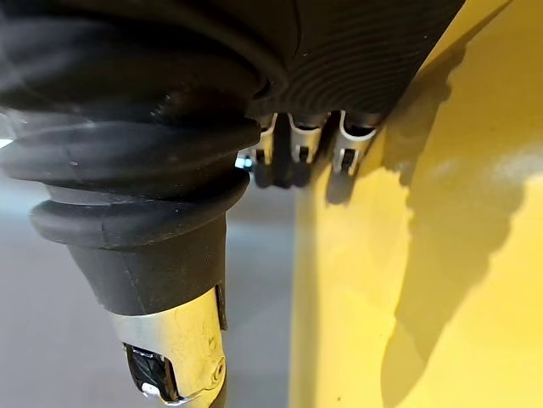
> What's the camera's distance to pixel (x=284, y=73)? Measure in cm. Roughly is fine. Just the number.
7
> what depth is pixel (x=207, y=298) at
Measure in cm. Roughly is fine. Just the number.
9
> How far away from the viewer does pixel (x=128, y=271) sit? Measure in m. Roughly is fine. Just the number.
0.07
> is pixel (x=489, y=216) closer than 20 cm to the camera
yes
